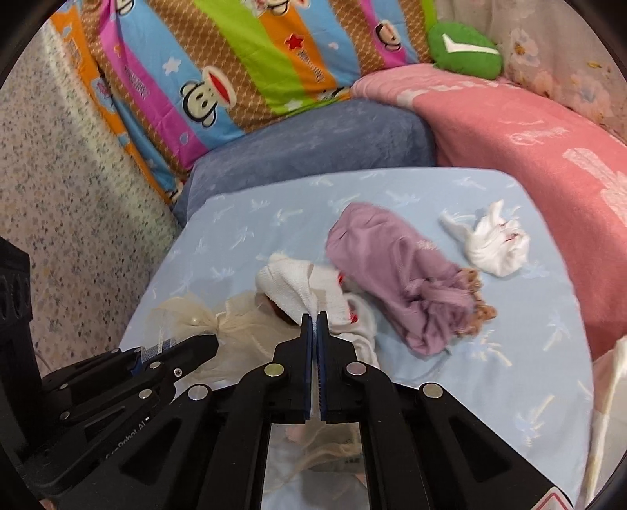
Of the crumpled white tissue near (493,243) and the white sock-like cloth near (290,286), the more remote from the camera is the crumpled white tissue.
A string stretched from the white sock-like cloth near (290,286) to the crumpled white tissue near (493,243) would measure 229 mm.
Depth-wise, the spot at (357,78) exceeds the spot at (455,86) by 232 mm.
